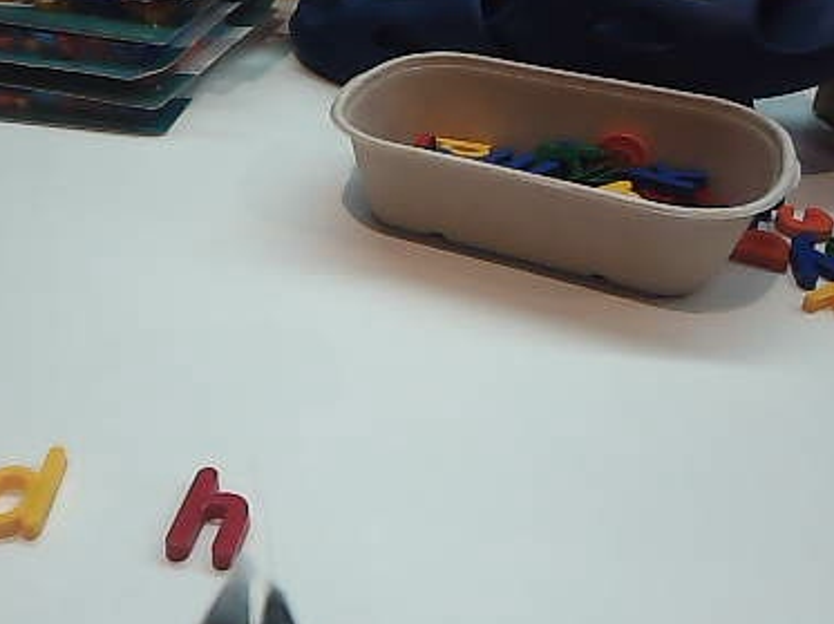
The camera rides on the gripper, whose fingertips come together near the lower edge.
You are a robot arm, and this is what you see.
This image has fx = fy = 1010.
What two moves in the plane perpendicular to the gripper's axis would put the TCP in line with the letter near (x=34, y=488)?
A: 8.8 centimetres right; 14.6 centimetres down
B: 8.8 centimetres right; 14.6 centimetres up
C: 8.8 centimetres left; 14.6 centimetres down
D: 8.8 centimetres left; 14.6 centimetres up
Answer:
C: 8.8 centimetres left; 14.6 centimetres down
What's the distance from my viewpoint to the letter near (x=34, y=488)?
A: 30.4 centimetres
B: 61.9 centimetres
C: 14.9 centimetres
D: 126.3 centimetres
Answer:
A: 30.4 centimetres
